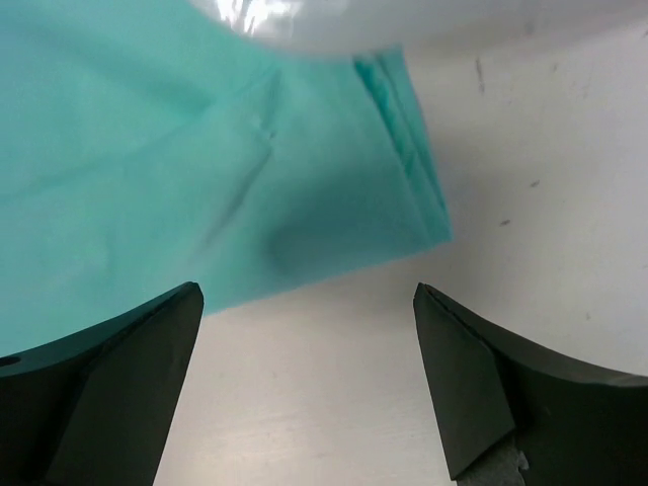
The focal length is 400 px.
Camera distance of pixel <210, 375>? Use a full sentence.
Seen from the camera, pixel <210, 375> lies at a depth of 263 mm.

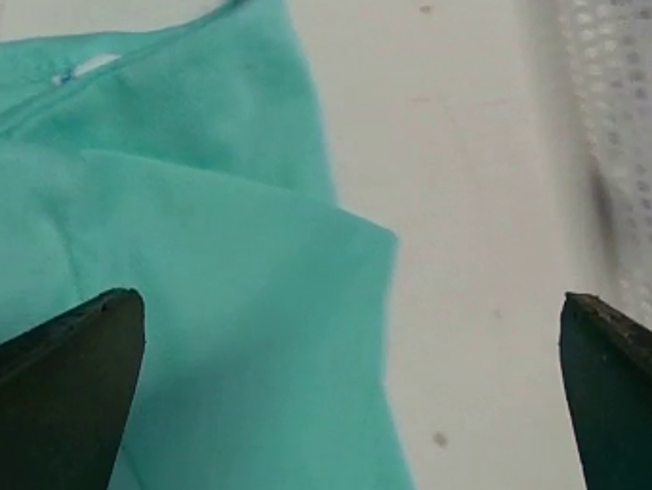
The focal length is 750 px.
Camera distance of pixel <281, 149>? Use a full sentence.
Seen from the camera, pixel <281, 149> lies at a depth of 281 mm.

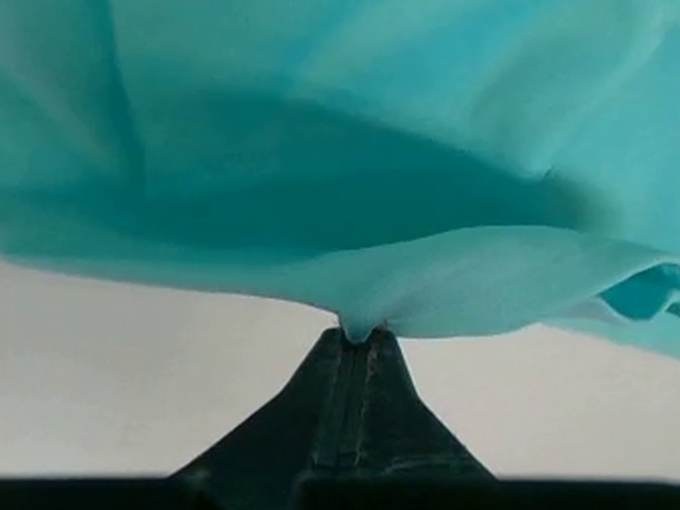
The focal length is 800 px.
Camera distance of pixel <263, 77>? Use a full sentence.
Seen from the camera, pixel <263, 77> lies at a depth of 234 mm.

